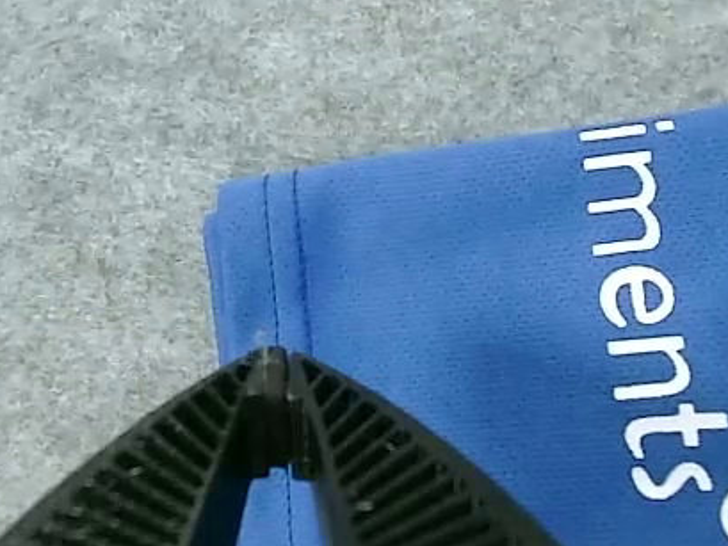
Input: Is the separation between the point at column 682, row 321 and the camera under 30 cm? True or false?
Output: True.
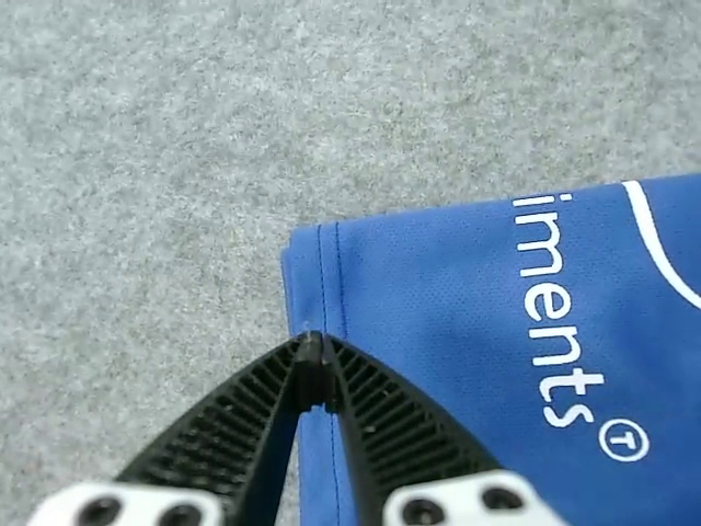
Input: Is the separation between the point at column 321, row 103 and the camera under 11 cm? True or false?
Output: False.
